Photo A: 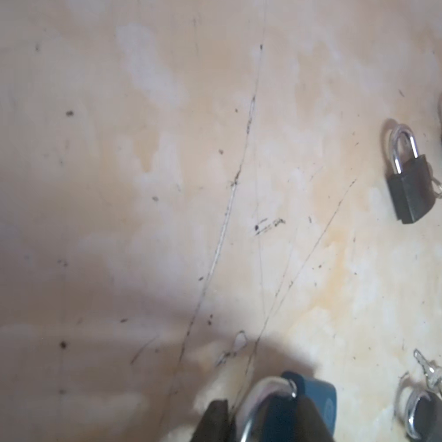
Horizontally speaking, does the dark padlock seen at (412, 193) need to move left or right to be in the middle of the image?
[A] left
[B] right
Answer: A
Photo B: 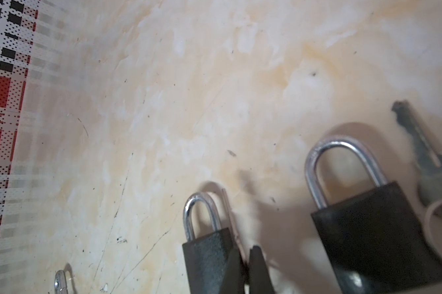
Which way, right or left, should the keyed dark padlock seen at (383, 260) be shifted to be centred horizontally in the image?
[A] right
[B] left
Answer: B
